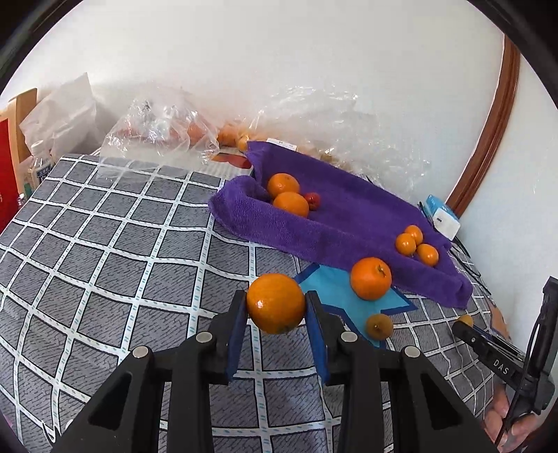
[request] camera distance: the point at (277, 353) less than the point at (426, 311)? Return JSON.
[reply] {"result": true}
[request] Tell me the distance from the viewpoint to the point at (312, 109). (in meters) Return JSON.
[reply] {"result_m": 0.369}
[request] In three-dimensional space, how far apart are the point at (386, 253) and the point at (155, 278) (meters)? Return JSON.
[reply] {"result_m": 0.208}
[request] How far back from the lens is the point at (248, 384) (meters)? Return JSON.
[reply] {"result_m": 0.106}
[request] Find the distance between the point at (386, 253) and the camera. (in meters) Return JSON.
[reply] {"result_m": 0.197}
[request] is the point at (438, 332) more distant from the lens than the point at (155, 278)
Return JSON.
[reply] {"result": true}
